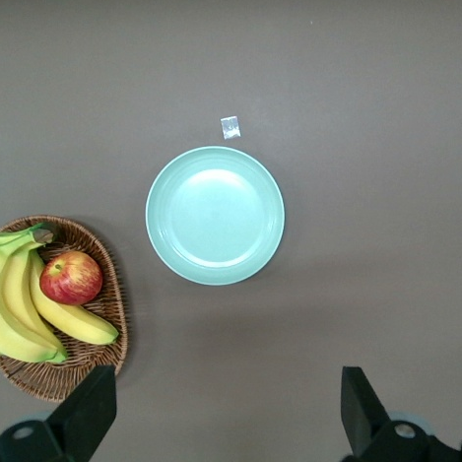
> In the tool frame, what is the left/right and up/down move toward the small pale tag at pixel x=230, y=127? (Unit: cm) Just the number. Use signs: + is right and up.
(-2.6, 17.6)
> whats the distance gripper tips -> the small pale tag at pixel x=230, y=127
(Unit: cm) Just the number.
44.4
